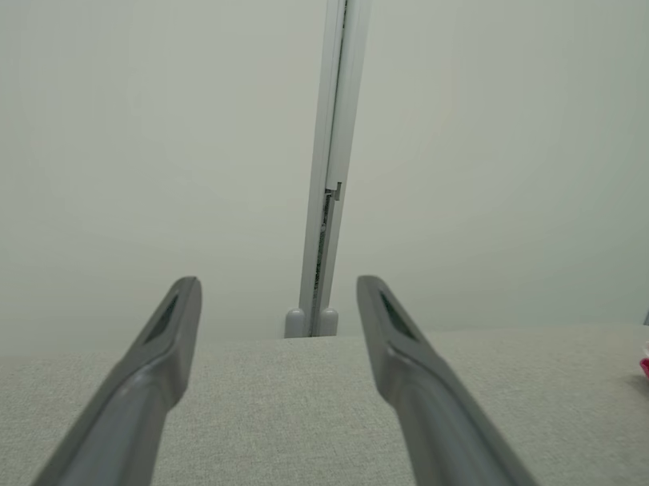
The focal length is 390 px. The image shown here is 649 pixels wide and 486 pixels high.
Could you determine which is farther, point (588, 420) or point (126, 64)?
point (126, 64)

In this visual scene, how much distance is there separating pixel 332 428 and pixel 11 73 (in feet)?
2.188

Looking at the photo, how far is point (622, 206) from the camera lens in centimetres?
97.2

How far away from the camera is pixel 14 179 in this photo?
576mm

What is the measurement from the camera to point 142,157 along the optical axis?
0.630 meters

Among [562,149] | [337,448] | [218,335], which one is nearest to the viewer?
[337,448]

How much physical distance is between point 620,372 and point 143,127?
0.741 m

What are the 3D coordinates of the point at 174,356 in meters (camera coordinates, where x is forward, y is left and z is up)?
(0.076, 0.030, -0.023)

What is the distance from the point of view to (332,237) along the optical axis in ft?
2.541

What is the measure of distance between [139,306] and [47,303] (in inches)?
6.23

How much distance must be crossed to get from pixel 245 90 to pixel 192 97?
0.088 meters

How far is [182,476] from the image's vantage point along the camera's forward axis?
249 millimetres

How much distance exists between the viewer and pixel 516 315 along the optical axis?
97.5cm

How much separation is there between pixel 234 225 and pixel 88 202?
25.0 cm

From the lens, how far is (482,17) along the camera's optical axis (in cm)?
74.0

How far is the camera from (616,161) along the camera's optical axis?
0.927m

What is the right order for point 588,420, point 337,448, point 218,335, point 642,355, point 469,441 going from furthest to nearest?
1. point 218,335
2. point 642,355
3. point 588,420
4. point 337,448
5. point 469,441

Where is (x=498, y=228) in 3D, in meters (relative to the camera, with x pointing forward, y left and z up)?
(0.885, -0.377, 0.032)

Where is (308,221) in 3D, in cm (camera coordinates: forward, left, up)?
(75.2, 3.2, 4.1)

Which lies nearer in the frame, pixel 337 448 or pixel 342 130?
pixel 337 448

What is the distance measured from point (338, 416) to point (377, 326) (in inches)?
10.60

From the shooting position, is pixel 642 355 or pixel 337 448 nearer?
pixel 337 448

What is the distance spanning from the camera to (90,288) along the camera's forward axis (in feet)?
2.159
